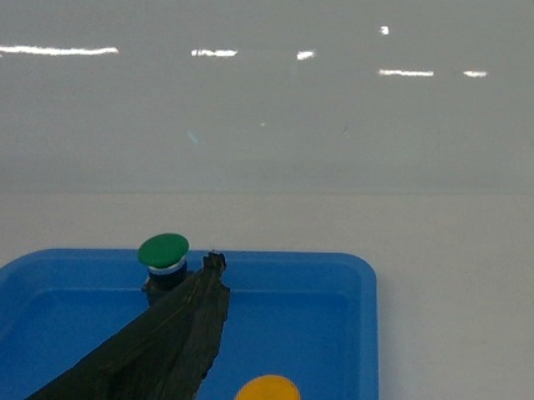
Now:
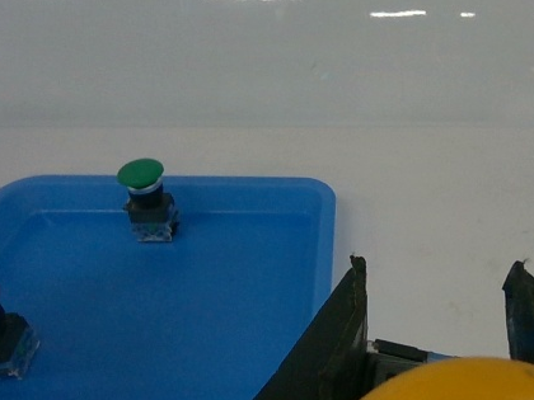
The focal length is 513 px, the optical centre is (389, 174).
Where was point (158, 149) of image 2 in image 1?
[176, 218]
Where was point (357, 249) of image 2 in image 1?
[401, 337]
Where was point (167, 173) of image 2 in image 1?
[190, 248]
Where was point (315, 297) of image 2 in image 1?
out of view
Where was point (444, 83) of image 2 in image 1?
[482, 147]
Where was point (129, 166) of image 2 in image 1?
[150, 243]
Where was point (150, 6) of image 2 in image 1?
[177, 68]
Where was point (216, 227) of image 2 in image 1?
[242, 310]
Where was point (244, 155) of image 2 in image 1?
[271, 225]
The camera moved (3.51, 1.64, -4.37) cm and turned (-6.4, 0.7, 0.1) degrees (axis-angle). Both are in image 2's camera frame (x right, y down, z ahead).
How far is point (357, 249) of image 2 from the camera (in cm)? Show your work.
Same point in image 1: (401, 337)
Lens distortion: small
Corrected for the turn = (401, 337) rotated by (6.4, -0.7, -0.1) degrees = (395, 276)
Disparity in x = 395 - 357 = 38 px
Pixels from centre = 395 - 389 = 6 px
Depth = (focal length * move right - pixels from centre * move ahead) / disparity = (513 * 3.51 - 6 * (-4.37)) / 38 = (1800.63 - (-26.22)) / 38 = 1826.85 / 38 = 48.1 cm
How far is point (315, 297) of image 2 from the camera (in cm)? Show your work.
Same point in image 1: out of view, so can't triangulate
Estimated depth ~ 40.3 cm
